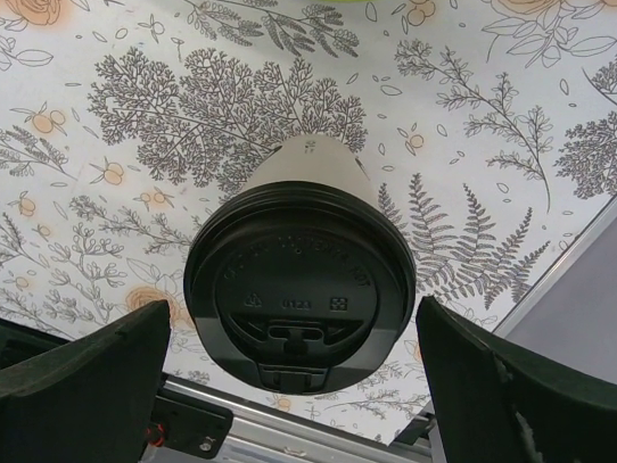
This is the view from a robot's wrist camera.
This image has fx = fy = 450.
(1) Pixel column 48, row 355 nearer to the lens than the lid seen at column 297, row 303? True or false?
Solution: true
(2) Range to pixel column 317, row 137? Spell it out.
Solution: twenty-five centimetres
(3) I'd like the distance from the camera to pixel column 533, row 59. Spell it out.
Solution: twenty-three centimetres
